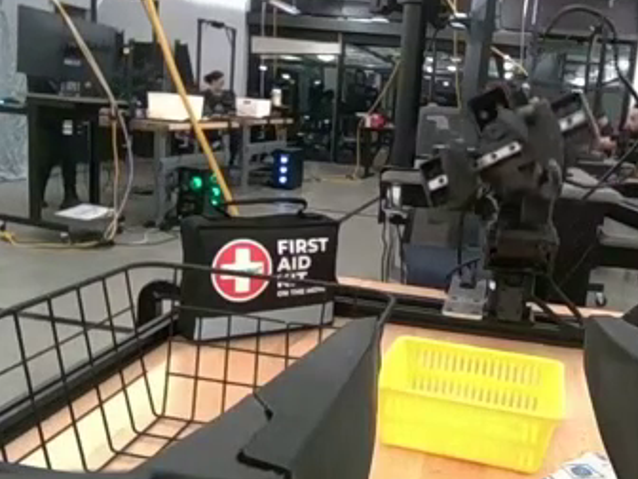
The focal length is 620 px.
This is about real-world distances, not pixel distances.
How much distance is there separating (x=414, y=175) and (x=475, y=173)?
542 mm

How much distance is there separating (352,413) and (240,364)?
58.1cm

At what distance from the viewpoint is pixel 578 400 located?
1.914 ft

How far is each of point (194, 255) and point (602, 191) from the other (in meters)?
0.761

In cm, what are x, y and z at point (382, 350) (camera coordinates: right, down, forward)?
(7.3, 12.5, 69.1)

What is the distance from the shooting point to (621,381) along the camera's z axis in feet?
0.276

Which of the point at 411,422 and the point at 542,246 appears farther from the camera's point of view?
the point at 542,246

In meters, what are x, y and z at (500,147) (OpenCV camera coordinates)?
(0.175, -0.089, 0.571)

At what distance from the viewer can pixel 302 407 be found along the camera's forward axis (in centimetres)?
7.2

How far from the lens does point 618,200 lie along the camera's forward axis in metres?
1.067

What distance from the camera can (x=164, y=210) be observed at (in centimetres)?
371.9

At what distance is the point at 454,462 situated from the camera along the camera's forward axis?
474 millimetres

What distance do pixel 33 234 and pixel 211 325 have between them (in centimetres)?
354.0

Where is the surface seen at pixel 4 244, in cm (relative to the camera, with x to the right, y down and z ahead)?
(-165.2, 2.3, 361.7)

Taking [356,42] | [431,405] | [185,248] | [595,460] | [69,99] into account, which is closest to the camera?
[595,460]

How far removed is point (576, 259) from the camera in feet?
3.368

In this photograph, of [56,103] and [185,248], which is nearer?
[185,248]

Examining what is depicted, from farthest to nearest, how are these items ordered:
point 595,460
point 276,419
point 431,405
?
point 431,405 → point 595,460 → point 276,419

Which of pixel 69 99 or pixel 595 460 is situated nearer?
pixel 595 460

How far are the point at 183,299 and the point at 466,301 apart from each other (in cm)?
34.8

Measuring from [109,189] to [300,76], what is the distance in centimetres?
204.6

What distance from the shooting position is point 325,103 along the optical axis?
5242 millimetres

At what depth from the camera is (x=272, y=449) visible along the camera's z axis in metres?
0.063
